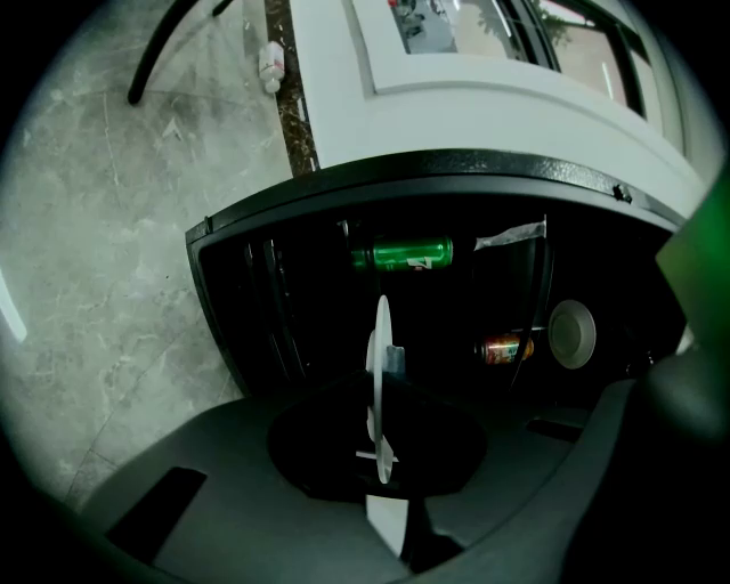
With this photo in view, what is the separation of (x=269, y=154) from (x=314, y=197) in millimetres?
402

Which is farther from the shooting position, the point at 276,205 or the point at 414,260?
the point at 414,260

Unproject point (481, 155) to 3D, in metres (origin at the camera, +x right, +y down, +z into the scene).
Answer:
(0.074, -0.089, 0.083)

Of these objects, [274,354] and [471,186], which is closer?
[471,186]

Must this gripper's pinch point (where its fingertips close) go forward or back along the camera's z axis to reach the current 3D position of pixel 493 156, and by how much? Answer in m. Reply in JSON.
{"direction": "back", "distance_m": 0.028}

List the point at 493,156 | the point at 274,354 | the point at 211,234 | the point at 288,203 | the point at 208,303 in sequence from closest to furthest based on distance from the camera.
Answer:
1. the point at 493,156
2. the point at 288,203
3. the point at 211,234
4. the point at 208,303
5. the point at 274,354

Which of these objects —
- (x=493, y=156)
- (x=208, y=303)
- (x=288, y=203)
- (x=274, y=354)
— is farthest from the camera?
(x=274, y=354)

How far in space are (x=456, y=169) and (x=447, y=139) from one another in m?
0.38

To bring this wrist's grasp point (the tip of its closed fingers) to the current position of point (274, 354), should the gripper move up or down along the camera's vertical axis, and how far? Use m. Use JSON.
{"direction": "down", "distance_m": 0.048}

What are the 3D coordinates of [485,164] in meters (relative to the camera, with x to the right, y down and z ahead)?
(0.076, -0.082, 0.085)

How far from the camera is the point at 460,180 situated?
3.63 inches

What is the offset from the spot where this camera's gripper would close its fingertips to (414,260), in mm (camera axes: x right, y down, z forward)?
(54, -94, 116)

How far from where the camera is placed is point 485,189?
0.09 metres

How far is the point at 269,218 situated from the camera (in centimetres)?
12.9

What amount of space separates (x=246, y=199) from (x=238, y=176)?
0.811ft

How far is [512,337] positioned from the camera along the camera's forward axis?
0.28 metres

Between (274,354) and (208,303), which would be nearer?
(208,303)

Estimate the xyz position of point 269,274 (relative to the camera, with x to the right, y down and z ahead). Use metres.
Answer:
(-0.124, -0.021, 0.199)

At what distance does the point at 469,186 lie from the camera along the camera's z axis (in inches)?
3.63

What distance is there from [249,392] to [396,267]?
0.33 metres

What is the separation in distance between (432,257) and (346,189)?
15.1cm

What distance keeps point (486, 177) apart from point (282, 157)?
51.1 centimetres

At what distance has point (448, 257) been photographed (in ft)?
0.71

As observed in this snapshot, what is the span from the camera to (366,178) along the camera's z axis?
4.13 inches

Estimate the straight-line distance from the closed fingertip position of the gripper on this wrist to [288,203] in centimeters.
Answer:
14.5

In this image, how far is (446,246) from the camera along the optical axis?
0.21m

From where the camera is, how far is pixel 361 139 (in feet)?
1.14
